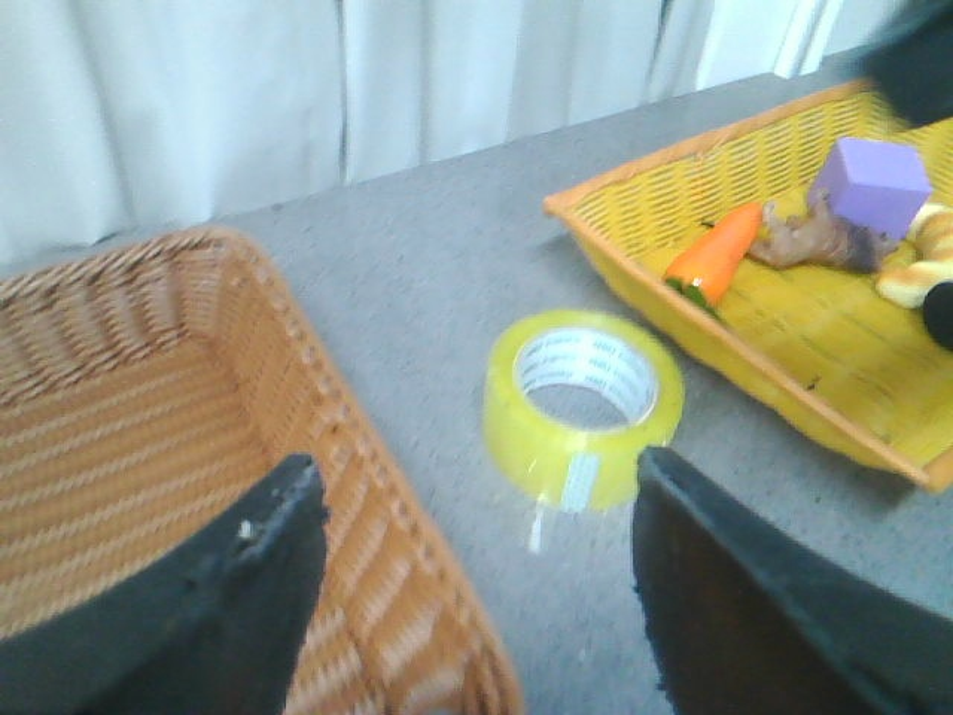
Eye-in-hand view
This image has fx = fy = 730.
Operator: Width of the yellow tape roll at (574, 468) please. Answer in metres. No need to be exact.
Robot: 0.10 m
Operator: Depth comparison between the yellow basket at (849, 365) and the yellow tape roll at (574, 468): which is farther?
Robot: The yellow basket
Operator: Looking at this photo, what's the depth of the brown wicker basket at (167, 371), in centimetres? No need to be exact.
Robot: 43 cm
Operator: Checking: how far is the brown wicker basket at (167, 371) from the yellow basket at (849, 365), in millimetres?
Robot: 433 mm
